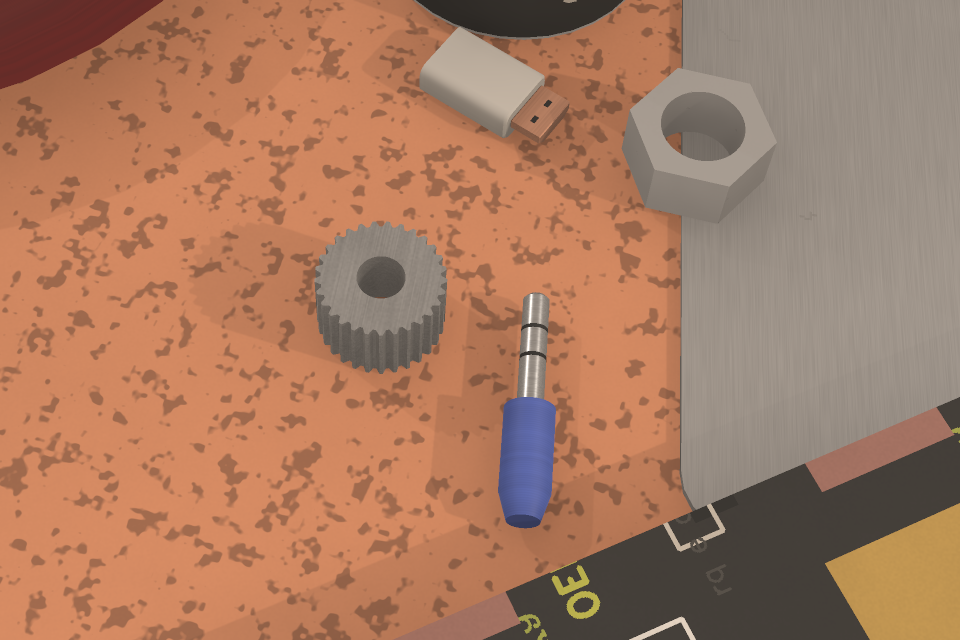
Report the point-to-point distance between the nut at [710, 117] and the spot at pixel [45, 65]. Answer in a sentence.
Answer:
The distance of the nut at [710, 117] from the spot at pixel [45, 65] is about 6.5 inches.
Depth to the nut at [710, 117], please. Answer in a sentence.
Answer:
The depth of the nut at [710, 117] is 16.9 inches.
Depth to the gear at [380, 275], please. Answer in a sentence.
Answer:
Along the camera's viewing axis, the gear at [380, 275] is 15.8 inches out.
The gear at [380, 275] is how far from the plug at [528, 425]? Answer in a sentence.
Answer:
The segment joining the plug at [528, 425] and the gear at [380, 275] has a length of 2.1 inches.
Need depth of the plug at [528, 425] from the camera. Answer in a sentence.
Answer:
The plug at [528, 425] lies at roughly 15.0 inches from the camera.
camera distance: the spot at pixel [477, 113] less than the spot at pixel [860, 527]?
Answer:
No.
